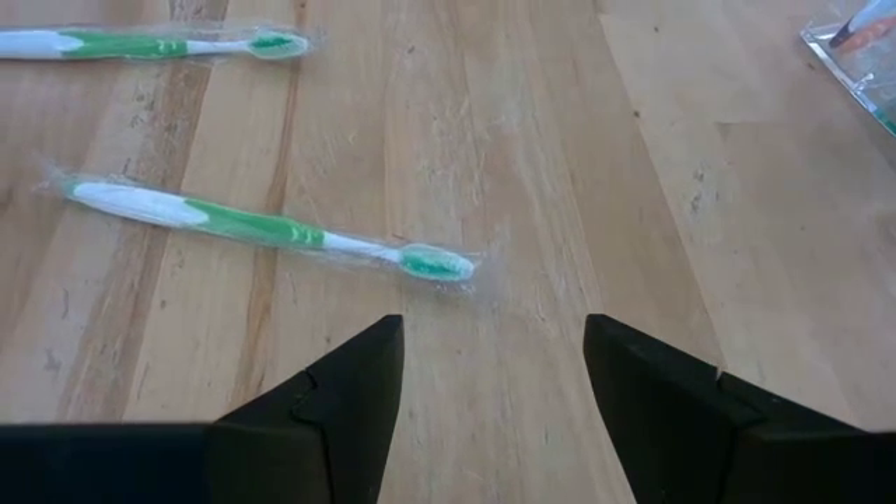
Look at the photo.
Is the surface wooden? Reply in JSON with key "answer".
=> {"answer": "yes"}
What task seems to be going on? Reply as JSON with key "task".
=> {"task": "picking up a wrapped toothbrush"}
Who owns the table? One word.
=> Unknown
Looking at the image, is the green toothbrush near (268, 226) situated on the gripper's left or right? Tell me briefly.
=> left
